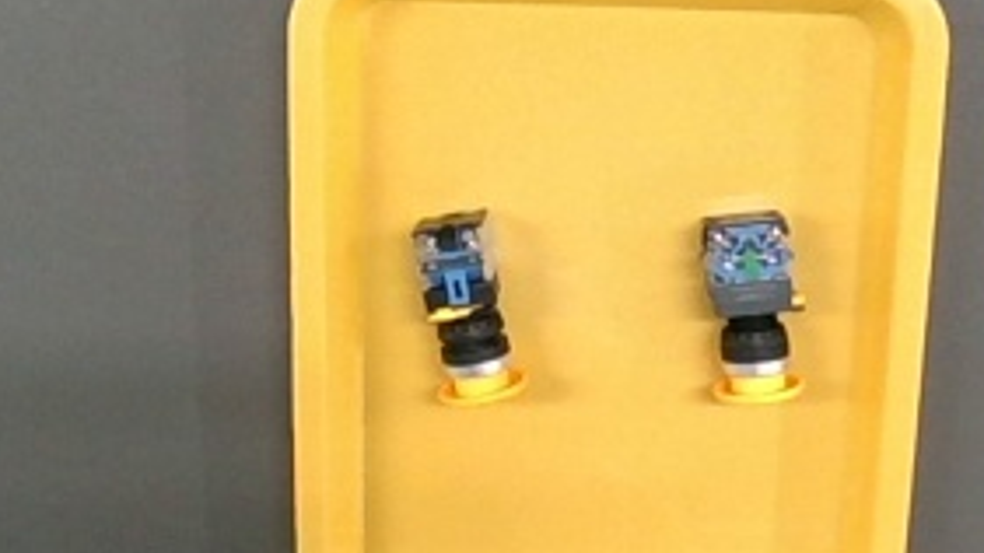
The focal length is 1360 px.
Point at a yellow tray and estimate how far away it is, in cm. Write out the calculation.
Position in the image: (604, 537)
Endpoints: (295, 319), (922, 341)
Size in the image = sqrt((922 - 295)^2 + (341 - 319)^2) = 627 px
True size: about 26.3 cm
Distance = focal length * true size / size in the image = 1360 * 26.3 / 627 = 57.0 cm
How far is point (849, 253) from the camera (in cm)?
58.4
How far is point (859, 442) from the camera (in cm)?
59.5
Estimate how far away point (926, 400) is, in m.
0.60
